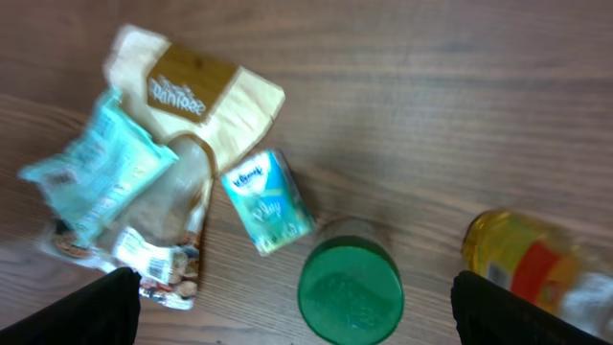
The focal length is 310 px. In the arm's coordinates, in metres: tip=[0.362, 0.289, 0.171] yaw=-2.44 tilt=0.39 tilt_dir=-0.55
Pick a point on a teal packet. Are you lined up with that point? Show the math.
Teal packet: at (259, 183)
Where the gripper would land: (331, 197)
Gap right in the image ~ -0.057 m
Gap up in the image ~ 0.014 m
Image right, in the arm's axes = (cos(yaw), sin(yaw)) = (cos(-2.44), sin(-2.44)) = (-0.764, -0.645)
Image up, in the arm's axes = (-sin(yaw), cos(yaw)) = (0.645, -0.764)
Move = gap right * image right + gap up * image up = -0.057 * (-0.764, -0.645) + 0.014 * (0.645, -0.764) = (0.053, 0.026) m
New position = tip + move = (0.362, 0.289) + (0.053, 0.026) = (0.415, 0.315) m
Distance to move = sqrt(0.053**2 + 0.026**2) = 0.059 m
Lined up (within 0.02 m)? 0.059 >= 0.02, so no
